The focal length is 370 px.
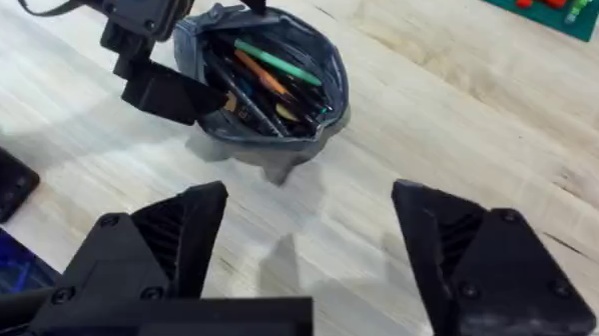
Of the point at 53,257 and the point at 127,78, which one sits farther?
the point at 53,257

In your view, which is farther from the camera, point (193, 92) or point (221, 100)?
point (221, 100)

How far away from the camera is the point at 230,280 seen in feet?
1.374

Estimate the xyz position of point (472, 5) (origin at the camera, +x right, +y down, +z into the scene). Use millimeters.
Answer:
(231, -218, 483)

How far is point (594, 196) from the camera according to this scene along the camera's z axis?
42.3 cm

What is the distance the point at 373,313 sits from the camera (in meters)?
0.406

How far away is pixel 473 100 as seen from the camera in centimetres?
45.4

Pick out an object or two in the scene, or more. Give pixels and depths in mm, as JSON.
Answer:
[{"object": "green pen", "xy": [277, 61], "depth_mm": 426}, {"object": "bag", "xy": [327, 85], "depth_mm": 411}]

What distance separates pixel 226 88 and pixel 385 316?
31.8 centimetres

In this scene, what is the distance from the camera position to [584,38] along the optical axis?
0.465 metres

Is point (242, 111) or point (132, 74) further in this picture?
point (242, 111)

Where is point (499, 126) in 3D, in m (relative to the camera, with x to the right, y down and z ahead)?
(0.246, -0.051, 0.446)

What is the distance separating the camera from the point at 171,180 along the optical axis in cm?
44.6

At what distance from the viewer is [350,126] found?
45.3cm

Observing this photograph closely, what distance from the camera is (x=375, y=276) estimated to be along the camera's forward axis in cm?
41.4

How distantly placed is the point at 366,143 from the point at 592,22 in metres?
0.343

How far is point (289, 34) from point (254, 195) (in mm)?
188

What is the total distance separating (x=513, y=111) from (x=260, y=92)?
312 millimetres
